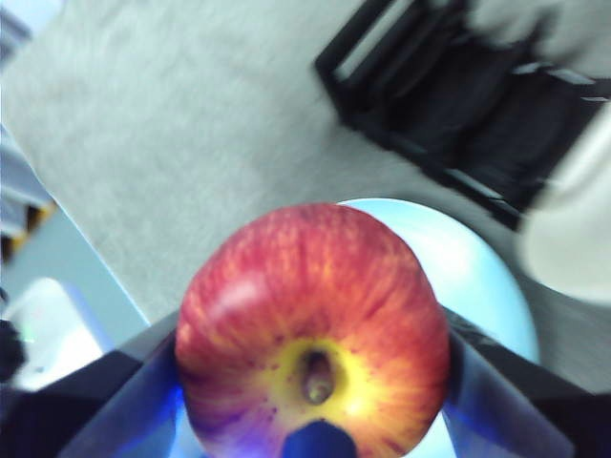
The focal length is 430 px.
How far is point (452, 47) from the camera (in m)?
0.329
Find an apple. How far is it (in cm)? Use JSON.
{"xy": [313, 330], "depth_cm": 9.4}
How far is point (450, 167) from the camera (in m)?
0.303
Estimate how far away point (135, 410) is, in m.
0.094
